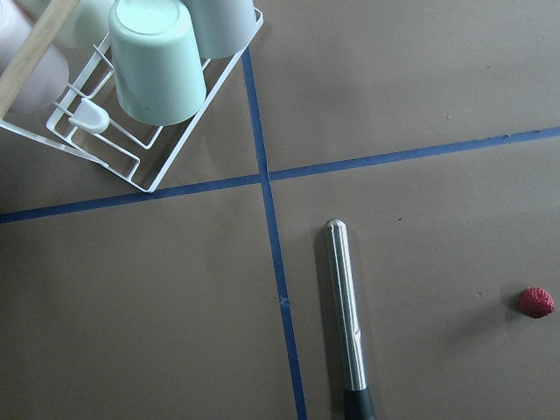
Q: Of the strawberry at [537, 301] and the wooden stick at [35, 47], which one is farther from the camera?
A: strawberry
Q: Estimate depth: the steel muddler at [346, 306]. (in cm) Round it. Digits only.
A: 41
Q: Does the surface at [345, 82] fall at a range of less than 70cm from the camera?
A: yes
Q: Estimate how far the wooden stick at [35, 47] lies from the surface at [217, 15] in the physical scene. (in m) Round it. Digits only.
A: 0.13
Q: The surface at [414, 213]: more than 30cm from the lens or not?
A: yes
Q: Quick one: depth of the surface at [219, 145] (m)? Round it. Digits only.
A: 0.44
